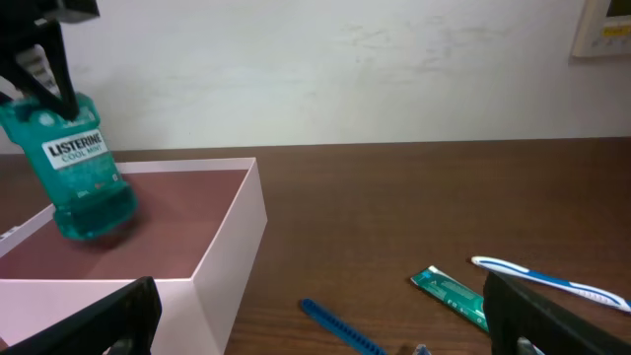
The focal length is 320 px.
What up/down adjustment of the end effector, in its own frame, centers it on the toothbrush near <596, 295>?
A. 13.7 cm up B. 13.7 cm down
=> B
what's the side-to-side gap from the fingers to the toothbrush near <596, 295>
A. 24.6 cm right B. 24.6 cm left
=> A
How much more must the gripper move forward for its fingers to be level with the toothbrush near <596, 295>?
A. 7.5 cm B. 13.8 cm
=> B
